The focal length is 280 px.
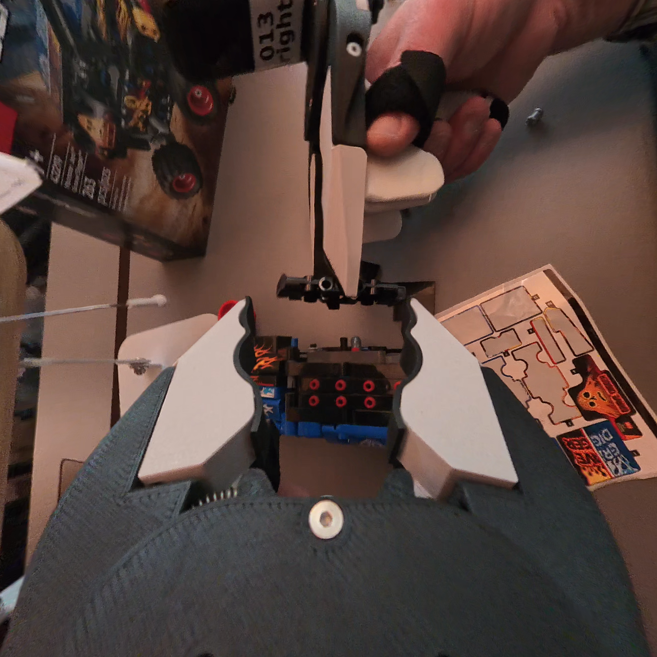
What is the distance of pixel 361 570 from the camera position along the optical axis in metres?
0.043

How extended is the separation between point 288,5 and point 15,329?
23.2cm

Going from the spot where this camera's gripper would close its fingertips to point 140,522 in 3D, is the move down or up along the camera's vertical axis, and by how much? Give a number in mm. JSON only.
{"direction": "down", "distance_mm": 52}

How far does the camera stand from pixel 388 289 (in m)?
0.140

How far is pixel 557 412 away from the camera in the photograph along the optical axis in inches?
7.39

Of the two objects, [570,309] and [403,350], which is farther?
[570,309]

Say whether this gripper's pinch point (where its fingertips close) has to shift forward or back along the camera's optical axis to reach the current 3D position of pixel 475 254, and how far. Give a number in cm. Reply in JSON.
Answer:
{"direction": "forward", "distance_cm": 6.3}

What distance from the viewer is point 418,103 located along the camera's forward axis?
0.385 ft

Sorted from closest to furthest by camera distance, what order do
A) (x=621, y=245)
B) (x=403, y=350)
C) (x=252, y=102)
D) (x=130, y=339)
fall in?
(x=403, y=350) < (x=621, y=245) < (x=252, y=102) < (x=130, y=339)

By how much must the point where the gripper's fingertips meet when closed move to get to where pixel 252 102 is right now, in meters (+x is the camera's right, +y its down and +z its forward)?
(-0.084, -0.232, 0.151)

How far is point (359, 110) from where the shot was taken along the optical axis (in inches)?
4.70

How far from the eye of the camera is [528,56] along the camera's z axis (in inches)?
5.86

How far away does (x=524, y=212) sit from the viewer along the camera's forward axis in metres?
0.205

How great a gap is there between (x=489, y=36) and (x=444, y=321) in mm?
160

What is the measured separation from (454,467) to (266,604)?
0.043m

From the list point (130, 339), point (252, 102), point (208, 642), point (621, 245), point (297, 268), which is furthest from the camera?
point (130, 339)

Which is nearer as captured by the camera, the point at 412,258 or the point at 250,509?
the point at 250,509

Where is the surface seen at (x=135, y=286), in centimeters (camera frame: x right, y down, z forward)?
(-24.1, -5.2, 34.3)

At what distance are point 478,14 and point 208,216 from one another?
10.62 inches

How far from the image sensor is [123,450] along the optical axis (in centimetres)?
6.4

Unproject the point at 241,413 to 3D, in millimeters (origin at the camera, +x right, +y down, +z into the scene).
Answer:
(-23, 23, 73)

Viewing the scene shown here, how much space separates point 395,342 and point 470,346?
56mm

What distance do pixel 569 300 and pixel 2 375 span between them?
34.6 cm

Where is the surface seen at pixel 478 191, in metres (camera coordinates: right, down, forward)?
(0.118, -0.108, 0.217)

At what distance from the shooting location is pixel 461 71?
139 mm

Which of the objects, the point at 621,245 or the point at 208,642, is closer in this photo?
the point at 208,642

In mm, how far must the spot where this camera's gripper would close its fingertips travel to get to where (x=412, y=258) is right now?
114
